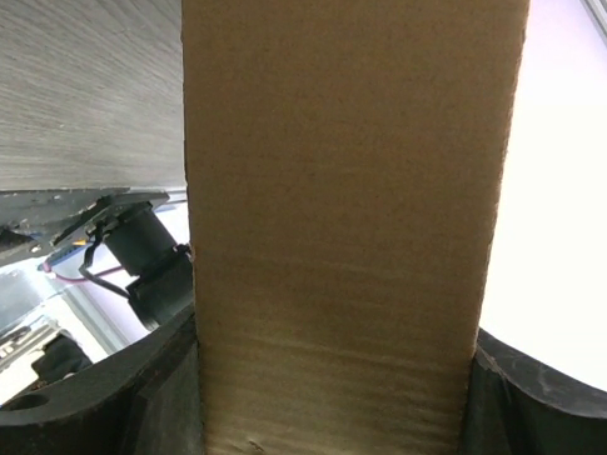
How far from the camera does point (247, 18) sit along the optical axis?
76mm

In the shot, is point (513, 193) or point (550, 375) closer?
point (550, 375)

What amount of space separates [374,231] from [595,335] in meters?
1.00

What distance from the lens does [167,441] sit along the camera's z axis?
6.3cm

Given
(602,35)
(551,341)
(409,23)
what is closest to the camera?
(409,23)

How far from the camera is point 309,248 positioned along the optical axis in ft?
0.28

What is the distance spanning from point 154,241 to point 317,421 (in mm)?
470

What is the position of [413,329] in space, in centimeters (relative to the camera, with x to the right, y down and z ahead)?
(2.0, 1.8, 8.6)

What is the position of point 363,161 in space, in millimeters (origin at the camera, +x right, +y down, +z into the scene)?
(10, -11, 79)

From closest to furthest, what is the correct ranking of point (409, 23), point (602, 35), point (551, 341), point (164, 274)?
point (409, 23), point (164, 274), point (602, 35), point (551, 341)

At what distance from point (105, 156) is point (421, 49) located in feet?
1.05

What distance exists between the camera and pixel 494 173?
76 millimetres

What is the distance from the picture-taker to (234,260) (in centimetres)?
9.1

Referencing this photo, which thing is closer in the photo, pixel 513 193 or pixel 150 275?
pixel 150 275

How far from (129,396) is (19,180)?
0.26 meters

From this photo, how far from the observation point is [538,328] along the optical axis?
894mm

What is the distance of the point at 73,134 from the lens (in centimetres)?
27.7

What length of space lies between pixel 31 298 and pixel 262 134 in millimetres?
740

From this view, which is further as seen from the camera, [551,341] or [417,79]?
[551,341]

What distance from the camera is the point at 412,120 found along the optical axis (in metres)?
0.07

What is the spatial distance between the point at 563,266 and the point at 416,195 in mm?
925

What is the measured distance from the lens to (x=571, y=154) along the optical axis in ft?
2.78

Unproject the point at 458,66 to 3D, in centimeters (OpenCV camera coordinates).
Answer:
(2.3, -2.4, 7.2)
